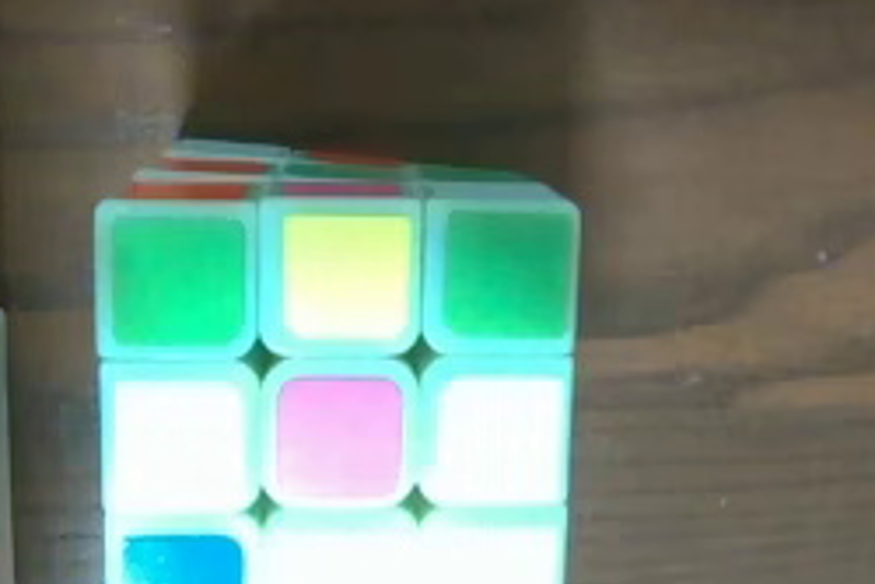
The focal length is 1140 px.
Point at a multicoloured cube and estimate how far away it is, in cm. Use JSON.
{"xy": [330, 285], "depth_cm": 13.0}
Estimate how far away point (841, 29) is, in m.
0.19
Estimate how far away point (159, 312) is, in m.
0.13
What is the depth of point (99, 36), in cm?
17.8
